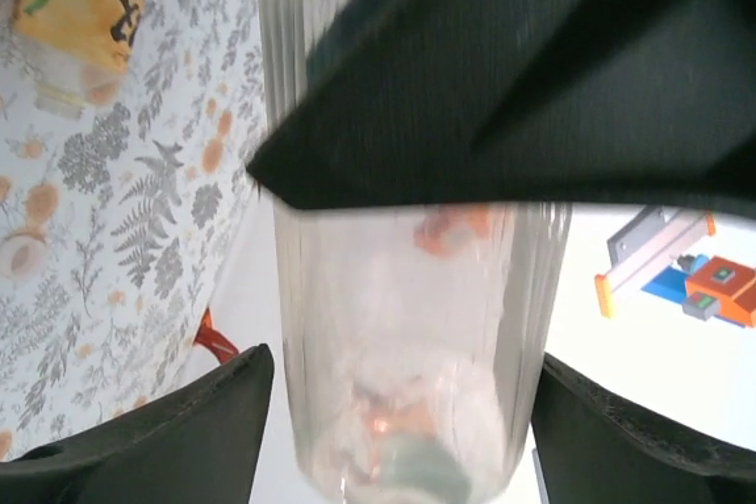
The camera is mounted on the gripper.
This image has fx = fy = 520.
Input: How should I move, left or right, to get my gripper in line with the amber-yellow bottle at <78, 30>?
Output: left
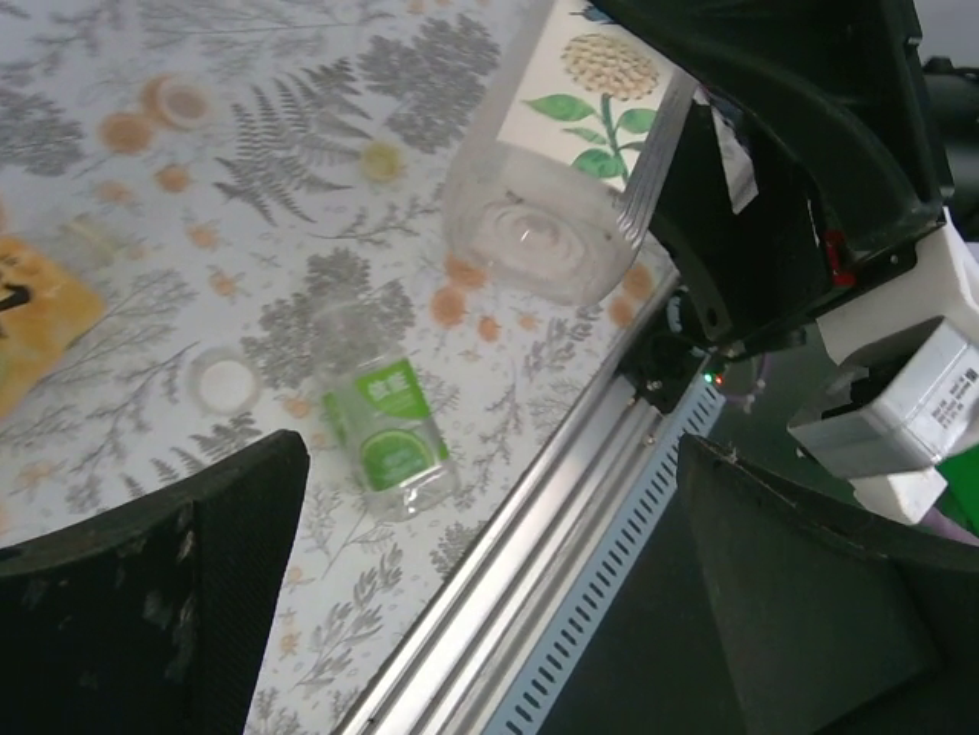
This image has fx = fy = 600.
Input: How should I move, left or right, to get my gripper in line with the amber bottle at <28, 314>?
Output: left
